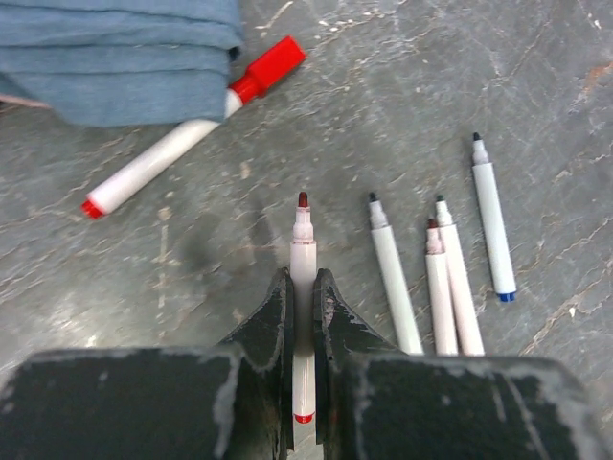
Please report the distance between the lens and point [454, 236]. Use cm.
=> 17.9 centimetres
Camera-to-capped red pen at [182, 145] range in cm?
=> 14.2 centimetres
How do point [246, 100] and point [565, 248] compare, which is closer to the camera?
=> point [246, 100]
